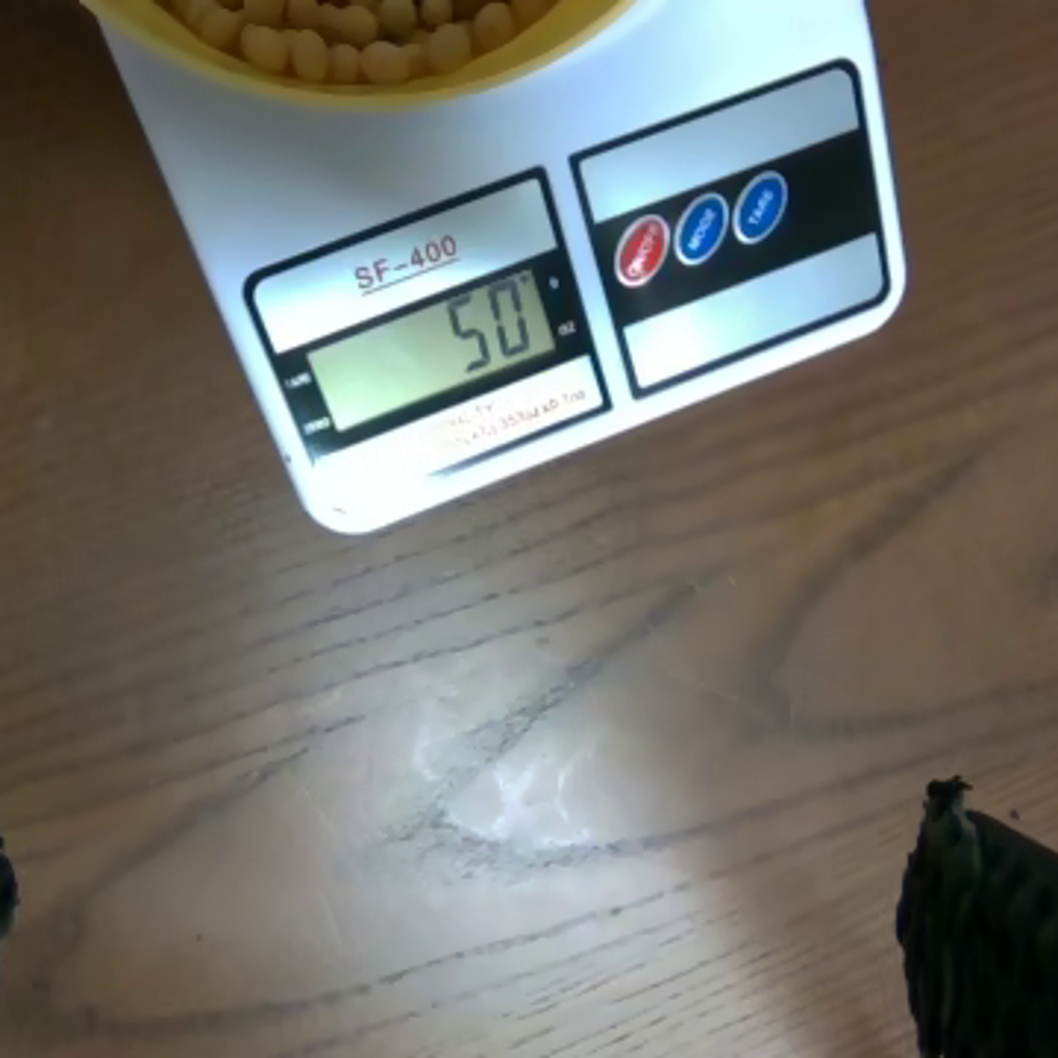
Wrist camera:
the display at (477, 333) - width (centimeters):
2
object length the display at (477, 333) (centimeters):
5
